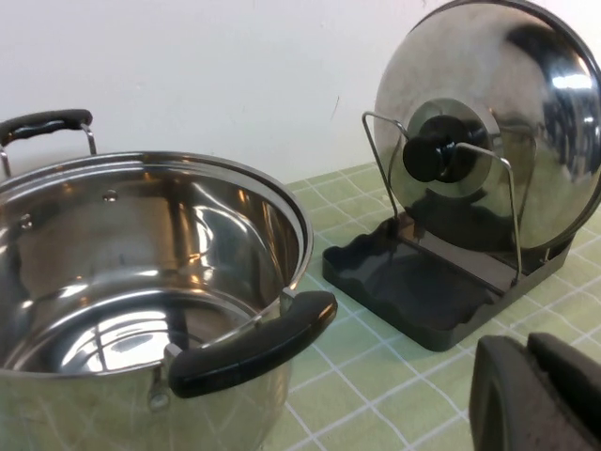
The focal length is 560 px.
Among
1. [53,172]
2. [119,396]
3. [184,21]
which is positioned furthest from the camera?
[184,21]

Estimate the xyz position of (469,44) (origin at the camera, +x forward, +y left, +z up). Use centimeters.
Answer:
(44.2, -13.0, 14.3)

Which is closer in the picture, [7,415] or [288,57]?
[7,415]

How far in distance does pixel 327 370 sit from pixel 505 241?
0.610 ft

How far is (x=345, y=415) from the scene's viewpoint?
399 mm

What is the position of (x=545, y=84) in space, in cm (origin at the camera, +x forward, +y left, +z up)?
(40.5, -17.4, 10.2)

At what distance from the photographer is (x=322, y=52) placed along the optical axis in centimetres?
61.9

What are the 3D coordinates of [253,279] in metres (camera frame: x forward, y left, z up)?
(0.449, 0.039, -0.042)

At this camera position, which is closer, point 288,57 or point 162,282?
point 162,282

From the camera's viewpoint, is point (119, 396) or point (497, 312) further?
point (497, 312)

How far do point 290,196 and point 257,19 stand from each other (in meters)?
0.258

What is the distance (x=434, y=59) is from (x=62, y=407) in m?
0.373

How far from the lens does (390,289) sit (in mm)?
517

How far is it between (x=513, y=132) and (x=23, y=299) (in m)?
0.389

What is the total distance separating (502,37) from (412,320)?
0.230 meters

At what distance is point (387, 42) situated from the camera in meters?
0.650

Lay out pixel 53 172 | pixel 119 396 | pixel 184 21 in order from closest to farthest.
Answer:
1. pixel 119 396
2. pixel 53 172
3. pixel 184 21

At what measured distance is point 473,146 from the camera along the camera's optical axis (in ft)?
1.459

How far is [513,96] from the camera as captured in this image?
0.420 m

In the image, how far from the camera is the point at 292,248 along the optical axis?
382 mm

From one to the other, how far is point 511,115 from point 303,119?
0.920 feet

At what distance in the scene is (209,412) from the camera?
311 mm

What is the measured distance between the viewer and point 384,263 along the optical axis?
55.4 centimetres
